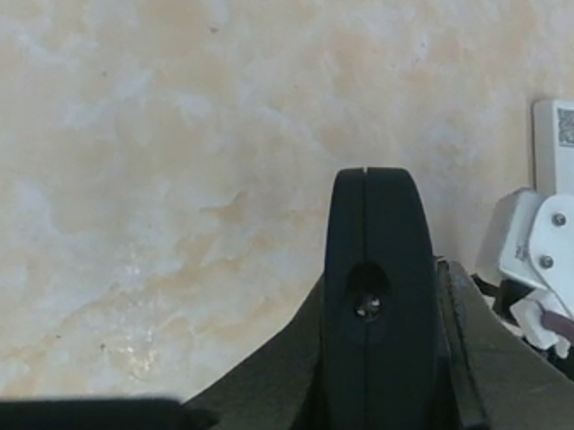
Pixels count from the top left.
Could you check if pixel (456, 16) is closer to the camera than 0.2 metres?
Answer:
No
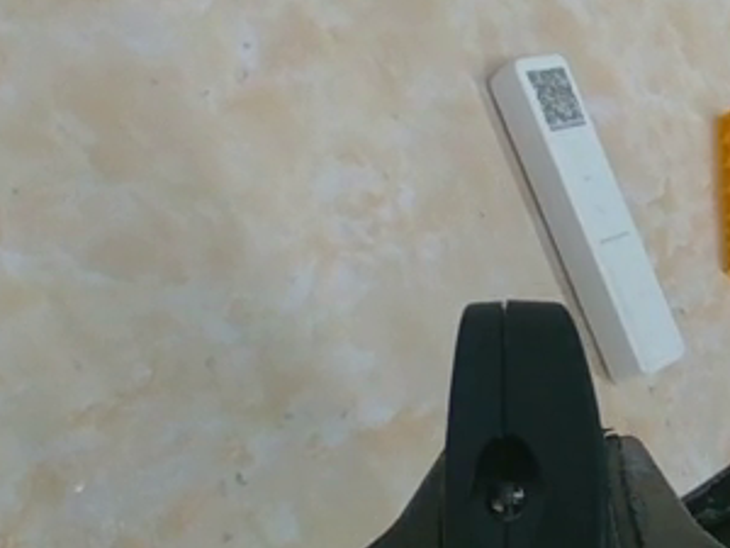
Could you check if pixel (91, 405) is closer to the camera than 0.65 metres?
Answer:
Yes
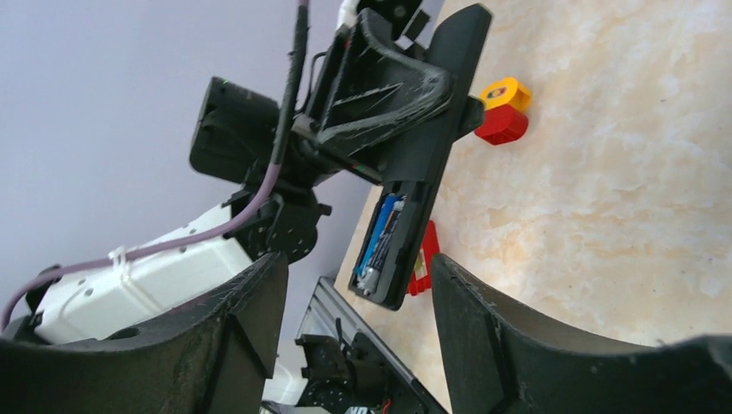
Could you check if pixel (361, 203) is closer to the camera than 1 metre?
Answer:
Yes
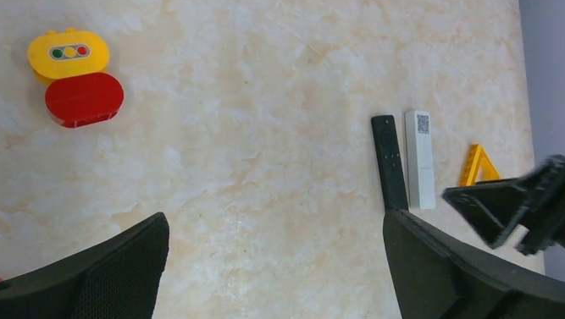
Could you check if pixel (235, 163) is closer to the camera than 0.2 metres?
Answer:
No
